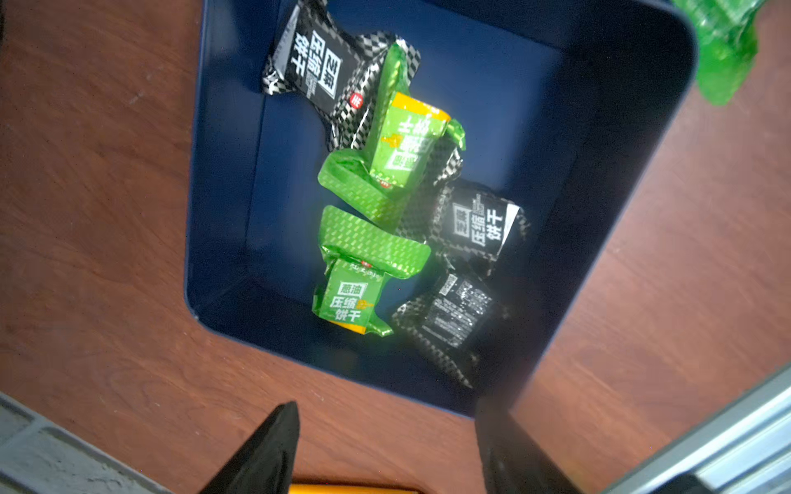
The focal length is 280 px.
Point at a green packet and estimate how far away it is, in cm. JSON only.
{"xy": [366, 256], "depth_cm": 17.2}
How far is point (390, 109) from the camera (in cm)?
14.3
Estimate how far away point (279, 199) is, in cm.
19.1
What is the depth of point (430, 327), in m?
0.185
